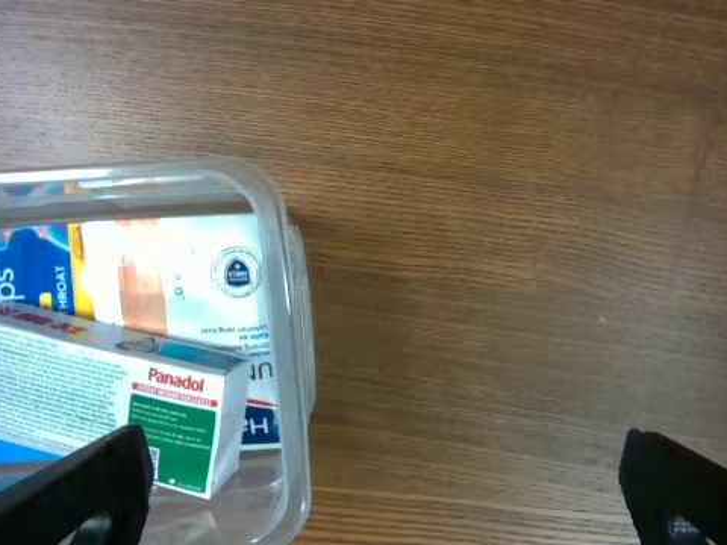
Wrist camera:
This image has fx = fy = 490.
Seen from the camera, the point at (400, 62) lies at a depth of 10 in.
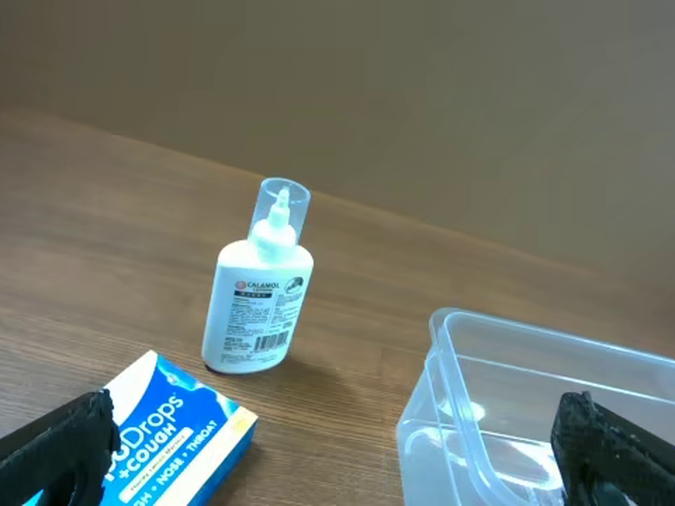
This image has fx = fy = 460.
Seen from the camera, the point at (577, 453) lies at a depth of 3 in.
